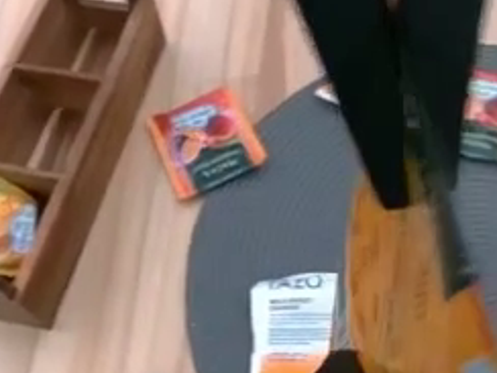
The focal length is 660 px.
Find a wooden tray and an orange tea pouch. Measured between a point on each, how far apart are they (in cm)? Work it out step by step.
Wooden tray: at (49, 139), depth ≈ 46.5 cm
Orange tea pouch: at (204, 133), depth ≈ 46.2 cm
Gap in the image plane ≈ 11.0 cm
Depth gap = 46.5 − 46.2 = 0.3 cm
Distance = √(gap in the image plane² + depth gap²) = √(11.0² + 0.3²) = 11.0 cm
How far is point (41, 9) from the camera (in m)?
0.459
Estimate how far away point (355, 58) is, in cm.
7.7
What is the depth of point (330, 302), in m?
0.399
